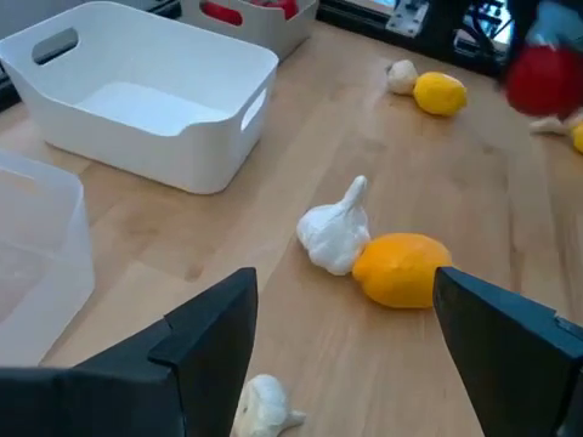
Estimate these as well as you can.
Is the yellow lemon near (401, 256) closer to the image's right edge than to its left edge? -> yes
Drag the yellow lemon horizontally toward the nearest side edge of the frame. Which of its sides is at the back, left or right? -> left
